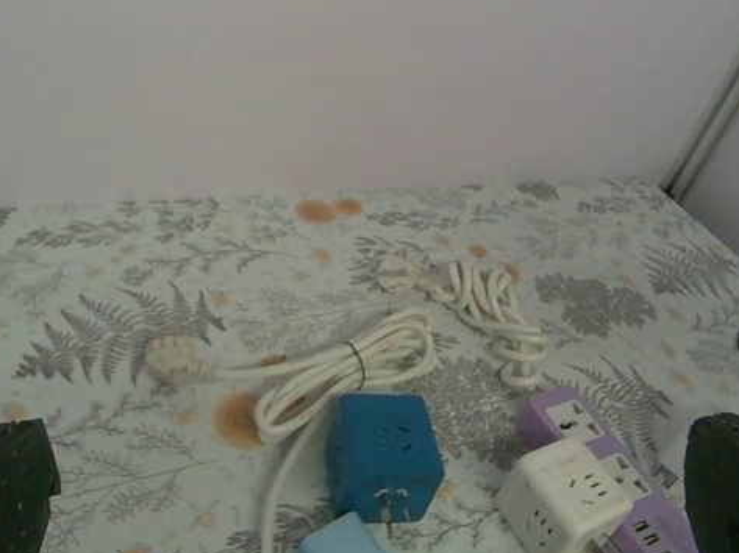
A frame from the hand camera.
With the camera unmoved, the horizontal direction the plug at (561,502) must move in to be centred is left.
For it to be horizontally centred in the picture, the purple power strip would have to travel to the left.
